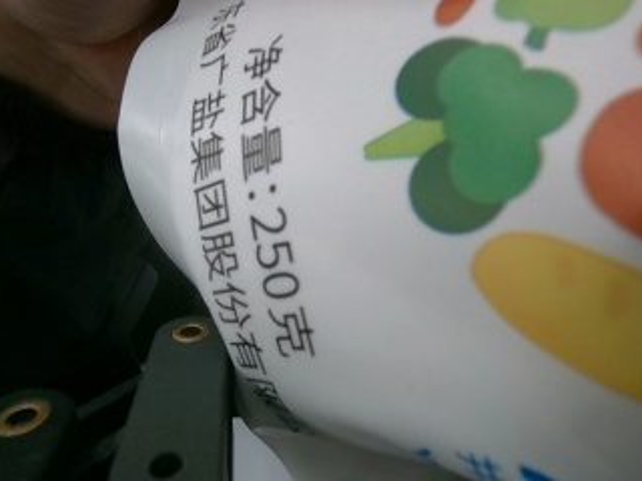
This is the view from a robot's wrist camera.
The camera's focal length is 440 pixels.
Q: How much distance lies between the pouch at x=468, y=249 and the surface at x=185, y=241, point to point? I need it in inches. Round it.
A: Roughly 2 in in a straight line.
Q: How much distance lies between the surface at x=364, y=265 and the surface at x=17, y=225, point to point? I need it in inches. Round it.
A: Roughly 7 in in a straight line.
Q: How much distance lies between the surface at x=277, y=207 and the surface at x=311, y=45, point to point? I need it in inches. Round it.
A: Roughly 1 in in a straight line.
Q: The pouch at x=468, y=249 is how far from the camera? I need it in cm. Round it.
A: Maybe 6 cm.
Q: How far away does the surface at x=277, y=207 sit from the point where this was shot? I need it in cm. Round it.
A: It's roughly 7 cm from the lens.
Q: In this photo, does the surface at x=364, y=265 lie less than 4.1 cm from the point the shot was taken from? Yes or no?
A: No.
